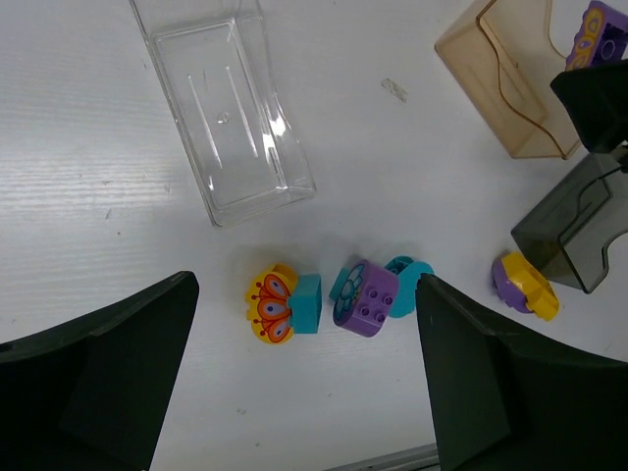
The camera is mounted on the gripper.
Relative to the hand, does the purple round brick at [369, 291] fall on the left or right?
Right

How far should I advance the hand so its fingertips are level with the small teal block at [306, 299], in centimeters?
7.2 centimeters

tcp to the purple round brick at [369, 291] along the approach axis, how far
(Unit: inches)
3.5 inches

